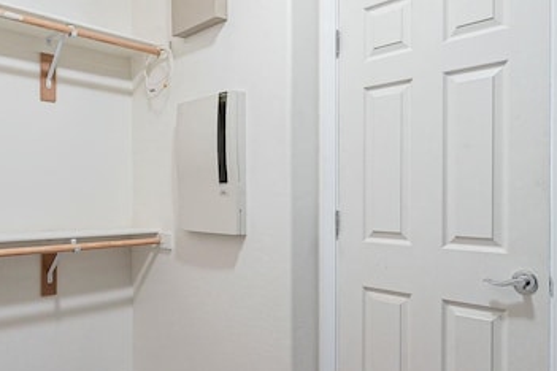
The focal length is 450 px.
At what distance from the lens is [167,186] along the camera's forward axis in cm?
237

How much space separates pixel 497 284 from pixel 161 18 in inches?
78.2

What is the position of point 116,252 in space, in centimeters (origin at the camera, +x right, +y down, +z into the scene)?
(-93, 39, 245)

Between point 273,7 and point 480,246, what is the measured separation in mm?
1191

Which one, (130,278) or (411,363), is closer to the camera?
(411,363)

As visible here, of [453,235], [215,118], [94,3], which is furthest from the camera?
[94,3]

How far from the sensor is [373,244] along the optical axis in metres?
1.86

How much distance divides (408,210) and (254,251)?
0.63 meters

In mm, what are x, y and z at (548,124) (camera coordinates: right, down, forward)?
(780, -178, 1522)

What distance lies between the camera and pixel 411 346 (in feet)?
5.78

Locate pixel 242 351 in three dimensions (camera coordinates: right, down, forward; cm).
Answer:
(-17, 74, 200)

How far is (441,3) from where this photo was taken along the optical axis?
171 cm

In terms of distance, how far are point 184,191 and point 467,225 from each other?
1209 mm

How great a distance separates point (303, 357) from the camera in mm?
1889

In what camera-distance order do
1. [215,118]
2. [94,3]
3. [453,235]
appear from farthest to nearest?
[94,3]
[215,118]
[453,235]

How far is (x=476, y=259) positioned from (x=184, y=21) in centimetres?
160

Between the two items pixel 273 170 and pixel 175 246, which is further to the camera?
pixel 175 246

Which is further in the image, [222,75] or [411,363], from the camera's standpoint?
[222,75]

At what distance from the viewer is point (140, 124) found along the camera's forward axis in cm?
252

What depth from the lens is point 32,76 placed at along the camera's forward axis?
2107mm

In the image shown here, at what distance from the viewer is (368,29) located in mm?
1879

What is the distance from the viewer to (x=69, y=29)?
6.51 feet

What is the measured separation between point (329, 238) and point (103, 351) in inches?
56.8
